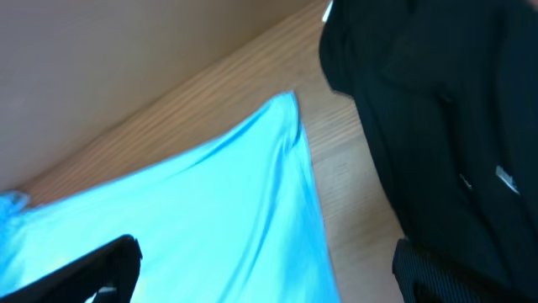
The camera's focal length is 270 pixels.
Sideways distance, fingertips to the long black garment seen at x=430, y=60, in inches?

5.6 inches right

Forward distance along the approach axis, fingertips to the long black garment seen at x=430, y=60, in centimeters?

17.6 centimeters

